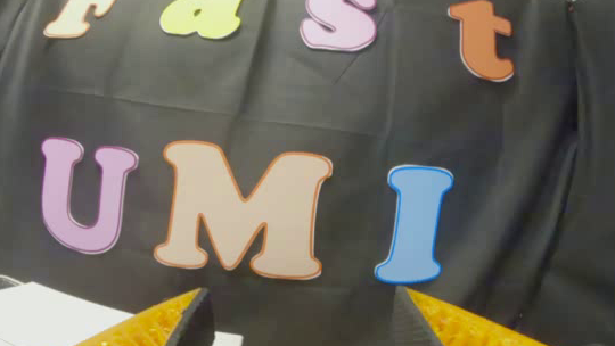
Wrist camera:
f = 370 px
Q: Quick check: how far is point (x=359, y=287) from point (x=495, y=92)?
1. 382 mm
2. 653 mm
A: 2
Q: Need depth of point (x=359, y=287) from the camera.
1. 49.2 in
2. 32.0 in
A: 2
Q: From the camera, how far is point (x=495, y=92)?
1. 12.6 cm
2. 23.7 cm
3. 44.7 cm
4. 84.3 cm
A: 4
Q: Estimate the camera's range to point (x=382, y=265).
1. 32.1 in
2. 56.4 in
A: 1
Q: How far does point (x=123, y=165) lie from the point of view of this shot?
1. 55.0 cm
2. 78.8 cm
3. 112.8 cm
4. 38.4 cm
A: 2
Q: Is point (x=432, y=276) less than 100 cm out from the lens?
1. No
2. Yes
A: 2
